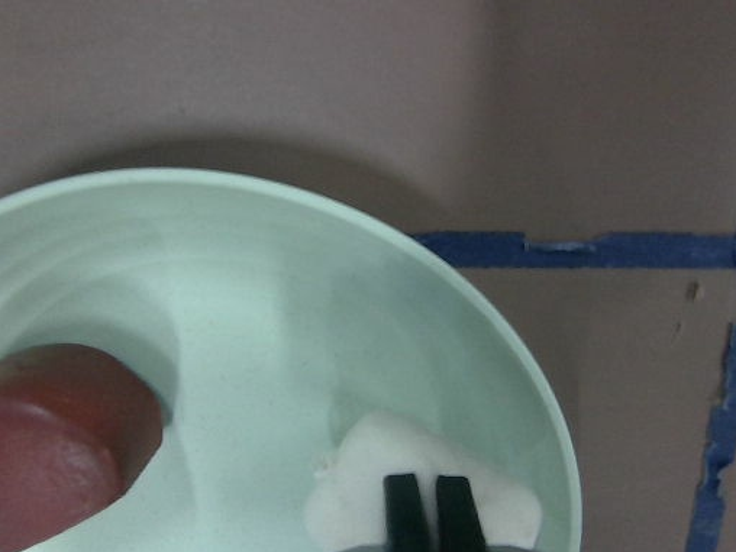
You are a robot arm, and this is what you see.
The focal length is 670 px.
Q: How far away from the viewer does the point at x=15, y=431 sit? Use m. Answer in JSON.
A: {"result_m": 0.153}
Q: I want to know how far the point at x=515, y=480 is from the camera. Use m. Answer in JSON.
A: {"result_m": 0.174}
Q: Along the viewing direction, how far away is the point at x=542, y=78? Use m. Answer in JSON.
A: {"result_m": 0.166}
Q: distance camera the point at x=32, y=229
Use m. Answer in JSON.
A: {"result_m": 0.160}
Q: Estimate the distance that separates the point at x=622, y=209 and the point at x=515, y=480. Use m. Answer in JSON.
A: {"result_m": 0.076}
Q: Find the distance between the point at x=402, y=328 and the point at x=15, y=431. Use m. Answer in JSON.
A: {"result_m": 0.096}
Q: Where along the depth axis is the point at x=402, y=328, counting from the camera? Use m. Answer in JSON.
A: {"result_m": 0.179}
